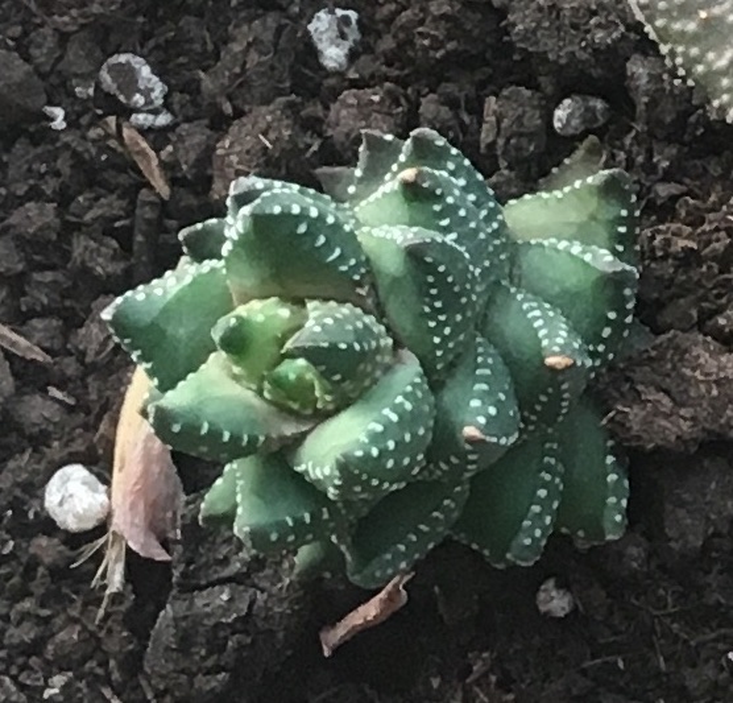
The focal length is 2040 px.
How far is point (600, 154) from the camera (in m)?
0.198
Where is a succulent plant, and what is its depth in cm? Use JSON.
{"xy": [396, 359], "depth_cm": 17.0}
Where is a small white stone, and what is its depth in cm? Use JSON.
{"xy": [77, 499], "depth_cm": 21.2}
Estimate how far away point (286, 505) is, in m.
0.169
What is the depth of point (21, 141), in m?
0.223
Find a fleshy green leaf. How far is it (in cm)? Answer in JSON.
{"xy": [220, 416], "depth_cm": 16.5}
